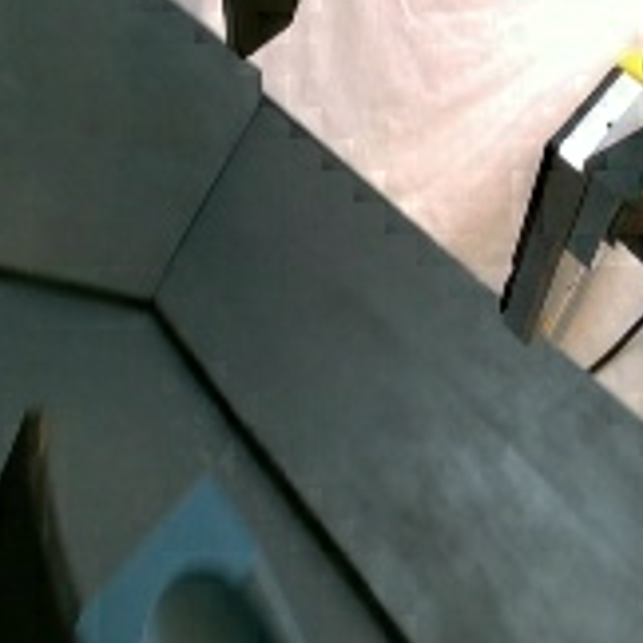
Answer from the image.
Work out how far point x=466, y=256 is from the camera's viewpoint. ~60.3 centimeters
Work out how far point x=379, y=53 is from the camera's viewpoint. ~73.7 centimeters
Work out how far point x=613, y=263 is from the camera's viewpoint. ~53.6 centimeters
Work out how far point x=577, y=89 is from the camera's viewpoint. ~61.8 centimeters
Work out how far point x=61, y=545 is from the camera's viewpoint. ~16.9 centimeters
